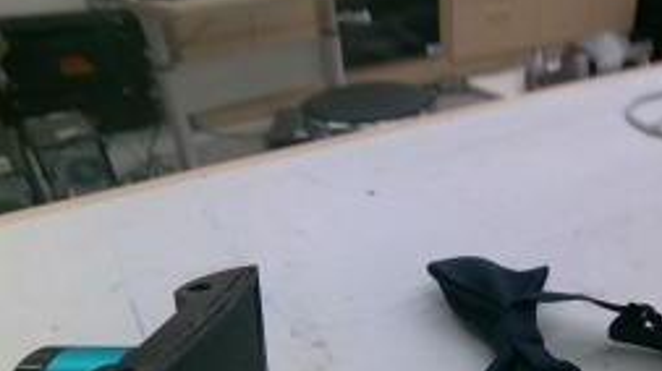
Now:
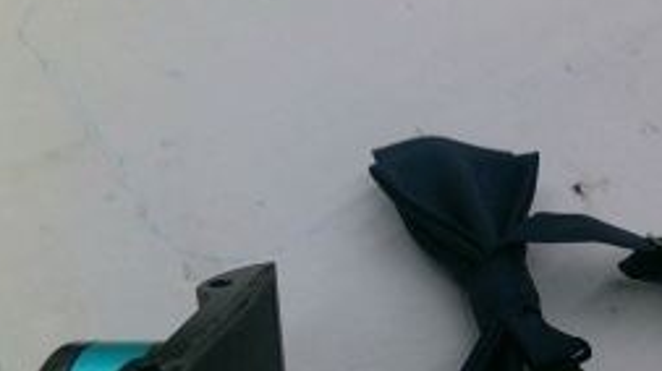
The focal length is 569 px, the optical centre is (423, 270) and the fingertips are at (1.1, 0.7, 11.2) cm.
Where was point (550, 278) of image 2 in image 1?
[557, 342]
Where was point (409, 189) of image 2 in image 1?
[453, 275]
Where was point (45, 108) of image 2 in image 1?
[213, 247]
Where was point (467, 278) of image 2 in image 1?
[491, 330]
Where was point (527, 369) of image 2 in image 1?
[529, 370]
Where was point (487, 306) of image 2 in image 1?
[504, 340]
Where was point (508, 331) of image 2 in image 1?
[517, 350]
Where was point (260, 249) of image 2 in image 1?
[344, 322]
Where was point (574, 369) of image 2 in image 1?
out of view
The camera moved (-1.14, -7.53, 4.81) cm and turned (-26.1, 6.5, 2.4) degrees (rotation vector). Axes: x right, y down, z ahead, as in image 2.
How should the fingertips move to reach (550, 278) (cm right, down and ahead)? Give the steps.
Same point in image 1: (557, 342)
Lens distortion: small
Corrected for the turn = (557, 342) rotated by (26.1, -6.5, -2.4) degrees = (492, 72)
Disparity in y = 72 − 278 = -206 px
Pixels from centre = 72 − 270 = -198 px
Depth = (focal length × move down − pixels from centre × move ahead) ÷ disparity = (569 × (-7.53) − (-198) × 4.81) ÷ (-206) = (-4284.57 − (-952.38)) ÷ (-206) = -3332.19 ÷ (-206) = 16.2 cm
Right of the camera = (x − centre x) × depth ÷ focal length = (550 − 423) × 16.2 ÷ 569 = 3.6 cm
Down from the camera = (y − centre y) × depth ÷ focal length = (278 − 270) × 16.2 ÷ 569 = 0.2 cm
From the fingertips = (right, down, depth) − fingertips = (3.6, 0.2, 16.2) − (1.1, 0.7, 11.2) = (2.5, -0.5, 5.0) cm
If I closed now, would that point be between the fingertips? no
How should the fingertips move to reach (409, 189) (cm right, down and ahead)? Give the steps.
Same point in image 1: (453, 275)
Lens distortion: small
Corrected for the turn = (453, 275) rotated by (26.1, -6.5, -2.4) degrees = (381, -3)
Disparity in y = -3 − 189 = -192 px
Pixels from centre = -3 − 270 = -273 px
Depth = (focal length × move down − pixels from centre × move ahead) ÷ disparity = (569 × (-7.53) − (-273) × 4.81) ÷ (-192) = (-4284.57 − (-1313.13)) ÷ (-192) = -2971.44 ÷ (-192) = 15.5 cm
Right of the camera = (x − centre x) × depth ÷ focal length = (409 − 423) × 15.5 ÷ 569 = -0.4 cm
Down from the camera = (y − centre y) × depth ÷ focal length = (189 − 270) × 15.5 ÷ 569 = -2.2 cm
From the fingertips = (right, down, depth) − fingertips = (-0.4, -2.2, 15.5) − (1.1, 0.7, 11.2) = (-1.5, -2.9, 4.3) cm
If I closed now, would that point be between the fingertips? no
